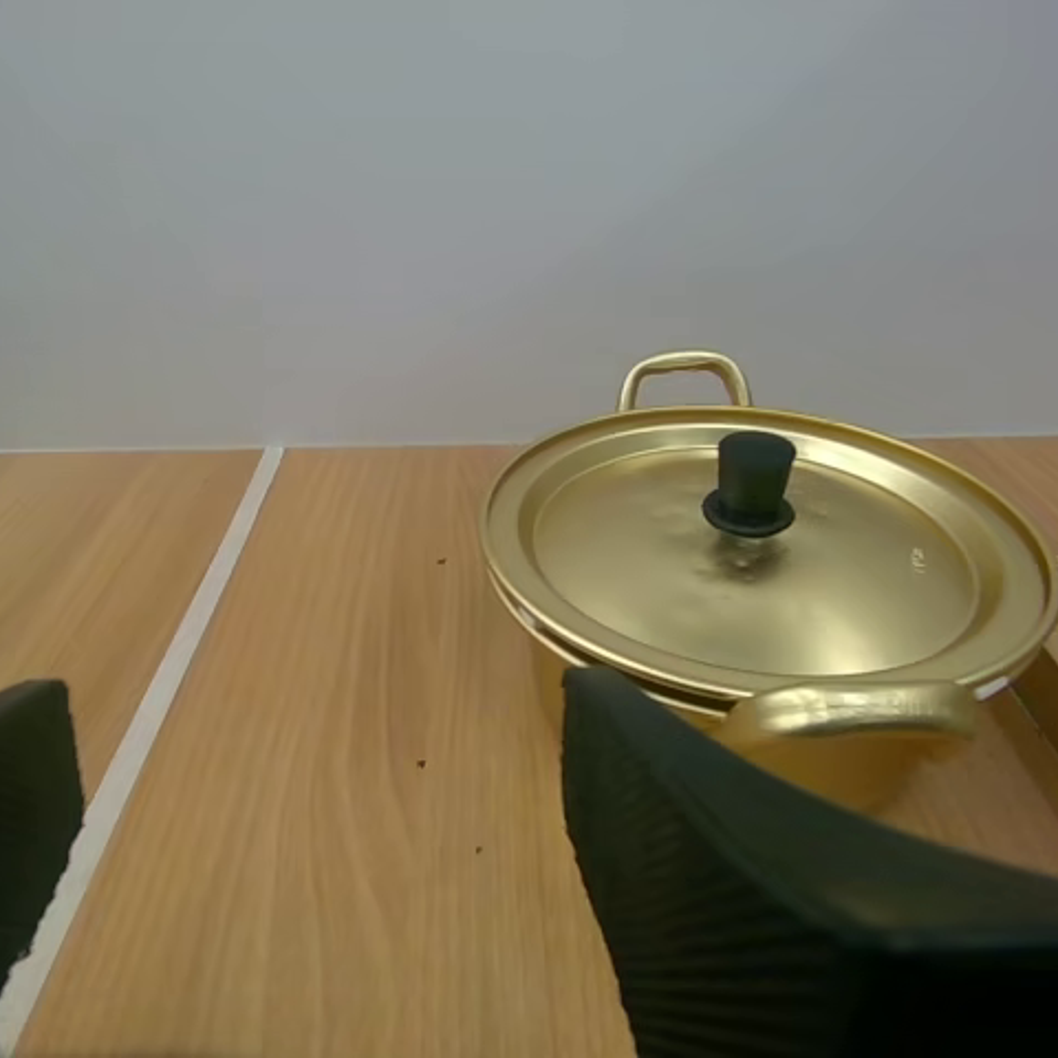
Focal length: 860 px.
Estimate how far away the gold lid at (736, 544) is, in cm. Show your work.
Physical size: about 17.0 cm
Edges: (530, 448), (1013, 673)
Size in the image = sqrt((1013 - 530)^2 + (673 - 448)^2) = 533 px
Distance = focal length * physical size / size in the image = 860 * 17.0 / 533 = 27.4 cm
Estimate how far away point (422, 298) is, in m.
0.453
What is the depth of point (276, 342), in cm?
47.6
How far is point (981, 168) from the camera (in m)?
0.393
